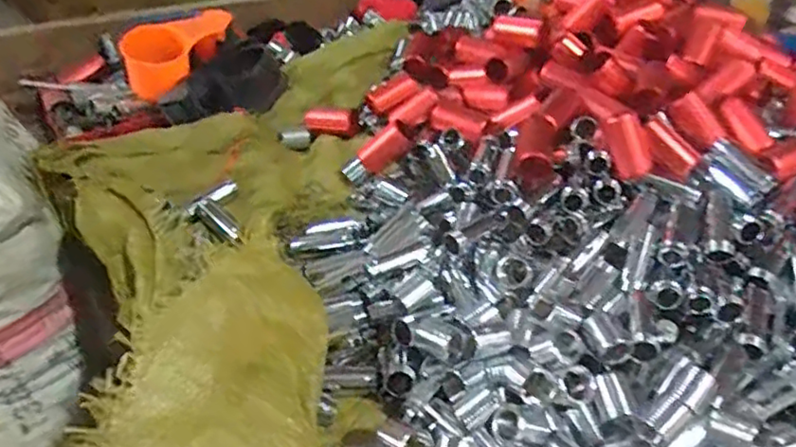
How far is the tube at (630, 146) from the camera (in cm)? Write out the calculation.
Endpoints: (618, 115), (640, 177)
True span ≈ 6.3 cm
Span in pixels = √((640 − 618)² + (177 − 115)²) = 66 px
Focal length ≈ 620 px
Depth = focal length × true span ÷ span in pixels = 620 × 6.3 ÷ 66 = 59.2 cm
